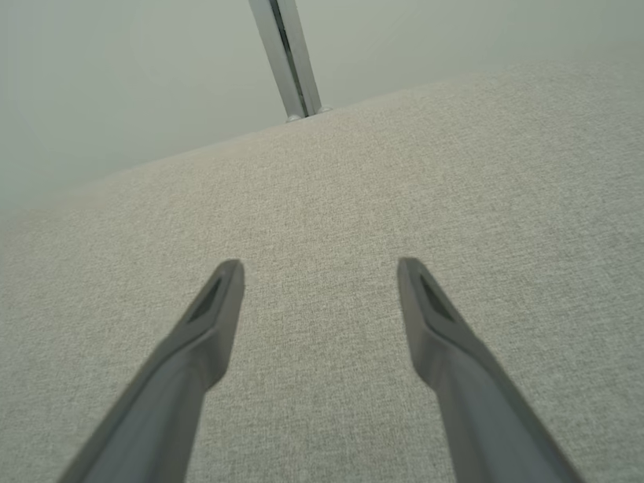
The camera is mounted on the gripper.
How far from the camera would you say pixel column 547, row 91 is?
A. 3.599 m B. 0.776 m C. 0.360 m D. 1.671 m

C.

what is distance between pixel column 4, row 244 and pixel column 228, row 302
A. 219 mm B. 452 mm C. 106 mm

B.

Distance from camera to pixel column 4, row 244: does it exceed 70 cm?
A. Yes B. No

B.

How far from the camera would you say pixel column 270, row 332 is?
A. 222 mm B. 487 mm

A.

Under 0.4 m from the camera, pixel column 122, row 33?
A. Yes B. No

B.

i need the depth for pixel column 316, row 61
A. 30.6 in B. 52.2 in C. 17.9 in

A.

